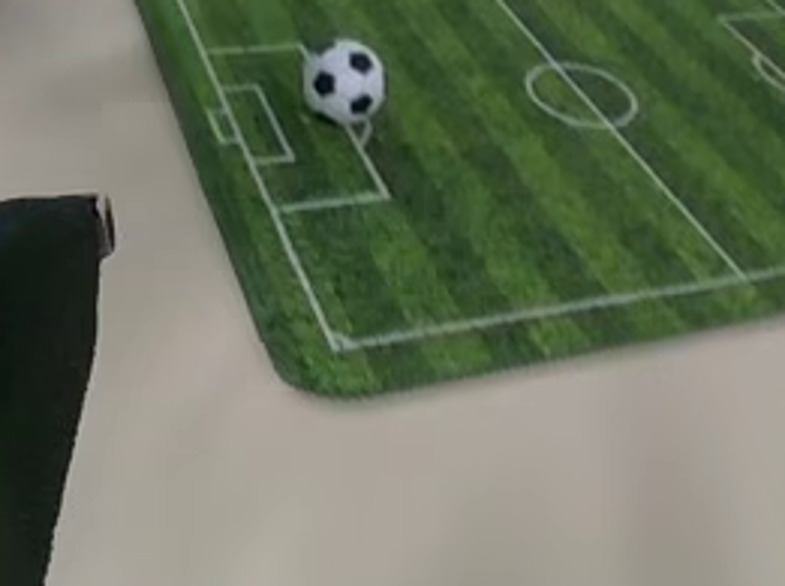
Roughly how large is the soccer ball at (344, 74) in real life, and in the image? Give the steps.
Real size ≈ 2.4 cm
Endpoints: (344, 40), (344, 124)
Apparent size = 124 - 40 = 84 px
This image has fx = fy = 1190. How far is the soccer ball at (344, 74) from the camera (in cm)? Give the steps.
Distance = focal length · real size / apparent size = 1190 · 2.4 / 84 = 34.0 cm
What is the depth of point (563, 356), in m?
0.266
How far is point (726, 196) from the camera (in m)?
0.330
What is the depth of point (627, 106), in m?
0.363
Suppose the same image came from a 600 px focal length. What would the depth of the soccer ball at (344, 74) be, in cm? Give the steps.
Distance = focal length · real size / apparent size = 600 · 2.4 / 84 = 17.1 cm
